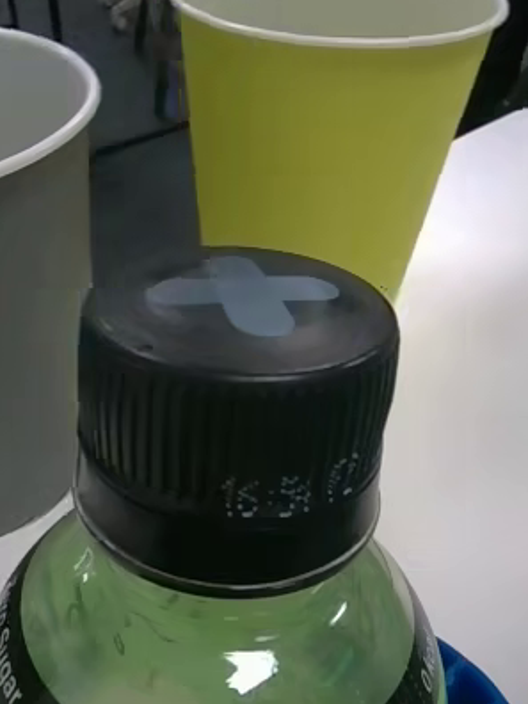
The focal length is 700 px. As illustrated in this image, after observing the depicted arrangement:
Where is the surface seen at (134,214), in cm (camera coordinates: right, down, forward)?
(-40.7, -42.8, 219.2)

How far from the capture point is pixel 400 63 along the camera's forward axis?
0.393m

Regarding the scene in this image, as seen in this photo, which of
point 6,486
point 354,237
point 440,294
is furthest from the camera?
point 440,294

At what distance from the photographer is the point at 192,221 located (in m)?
2.188

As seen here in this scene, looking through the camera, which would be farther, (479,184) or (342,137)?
(479,184)

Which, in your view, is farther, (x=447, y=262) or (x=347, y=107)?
(x=447, y=262)

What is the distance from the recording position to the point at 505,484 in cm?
45.5

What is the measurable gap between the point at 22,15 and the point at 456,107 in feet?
11.972

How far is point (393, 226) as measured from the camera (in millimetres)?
490

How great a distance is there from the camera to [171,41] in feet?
9.480

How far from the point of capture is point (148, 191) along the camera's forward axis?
231.3 cm

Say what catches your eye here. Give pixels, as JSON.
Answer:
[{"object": "ribbed matt black cap", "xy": [237, 402]}]

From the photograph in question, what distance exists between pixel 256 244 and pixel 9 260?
0.229 m

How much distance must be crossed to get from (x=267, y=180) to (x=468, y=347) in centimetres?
21.9

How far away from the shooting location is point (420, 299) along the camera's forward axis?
60.5cm

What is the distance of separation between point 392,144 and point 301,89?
6.9 centimetres

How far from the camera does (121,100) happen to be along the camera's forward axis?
2.766 m

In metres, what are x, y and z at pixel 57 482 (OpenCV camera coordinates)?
(-0.124, 0.079, 0.408)
